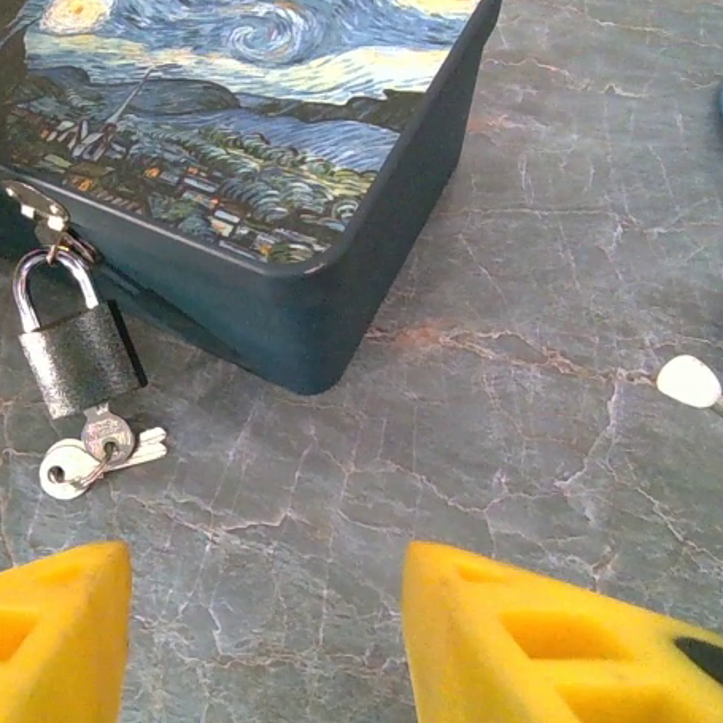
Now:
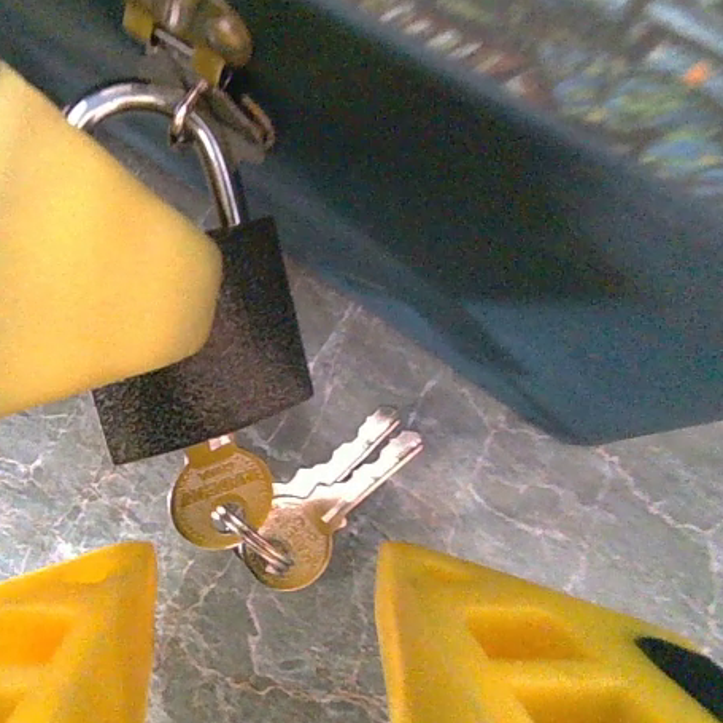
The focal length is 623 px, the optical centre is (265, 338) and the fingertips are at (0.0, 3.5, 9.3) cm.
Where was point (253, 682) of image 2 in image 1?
[219, 660]
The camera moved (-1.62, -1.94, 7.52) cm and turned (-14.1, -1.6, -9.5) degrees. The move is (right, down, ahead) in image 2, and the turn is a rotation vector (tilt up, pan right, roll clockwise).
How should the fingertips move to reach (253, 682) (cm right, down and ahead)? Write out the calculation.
In image 1: (219, 660)
Lens distortion: small
Without the rotation = (219, 660) rotated by (14.1, 1.6, 9.5) degrees = (204, 475)
Shift in y = 475 - 682 = -207 px
Pixels from centre = 475 - 338 = 137 px
Depth = (focal length * move down - pixels from centre * move ahead) / shift = (623 * (-1.94) - 137 * 7.52) / (-207) = (-1208.62 - 1030.24) / (-207) = -2238.86 / (-207) = 10.8 cm
Right of the camera = (x - centre x) * depth / focal length = (253 - 265) * 10.8 / 623 = -0.2 cm
Down from the camera = (y - centre y) * depth / focal length = (682 - 338) * 10.8 / 623 = 6.0 cm
Offset = (right, down, depth) - fingertips = (-0.2, 6.0, 10.8) - (0.0, 3.5, 9.3) = (-0.2, 2.5, 1.5) cm
Would the fingertips close on that exact spot? no
